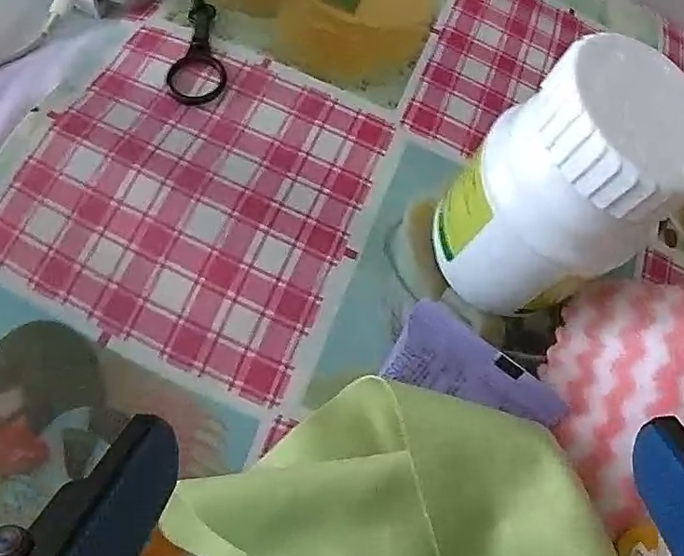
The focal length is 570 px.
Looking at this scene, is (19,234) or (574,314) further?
(574,314)

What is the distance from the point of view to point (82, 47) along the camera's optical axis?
0.215 meters

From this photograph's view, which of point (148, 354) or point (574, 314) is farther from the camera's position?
point (574, 314)

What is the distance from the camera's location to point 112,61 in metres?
0.214

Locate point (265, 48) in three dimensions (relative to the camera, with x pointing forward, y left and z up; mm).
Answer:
(228, 34, 97)

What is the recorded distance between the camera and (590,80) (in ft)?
0.397

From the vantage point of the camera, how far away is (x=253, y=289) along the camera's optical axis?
0.192 metres

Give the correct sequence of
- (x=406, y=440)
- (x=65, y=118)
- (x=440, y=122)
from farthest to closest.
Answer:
(x=440, y=122) > (x=65, y=118) > (x=406, y=440)

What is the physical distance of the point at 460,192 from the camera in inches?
7.04

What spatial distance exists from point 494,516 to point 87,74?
22.0 centimetres

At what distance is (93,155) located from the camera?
0.195 meters

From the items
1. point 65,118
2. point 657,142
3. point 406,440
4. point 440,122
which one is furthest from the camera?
point 440,122

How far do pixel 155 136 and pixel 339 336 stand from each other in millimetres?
101

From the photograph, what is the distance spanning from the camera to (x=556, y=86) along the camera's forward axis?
4.90 inches

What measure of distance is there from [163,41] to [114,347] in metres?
0.131

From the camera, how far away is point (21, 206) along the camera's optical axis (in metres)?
0.181

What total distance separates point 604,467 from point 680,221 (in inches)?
5.41

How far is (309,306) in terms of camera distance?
194 millimetres

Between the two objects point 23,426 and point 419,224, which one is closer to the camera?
point 23,426

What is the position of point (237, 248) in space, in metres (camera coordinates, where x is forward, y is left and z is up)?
(0.195, 0.036, 0.010)

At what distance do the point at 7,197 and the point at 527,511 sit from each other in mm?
200

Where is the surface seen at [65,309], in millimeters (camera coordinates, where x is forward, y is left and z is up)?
(174, 92, -11)

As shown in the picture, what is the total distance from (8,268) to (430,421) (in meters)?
0.146
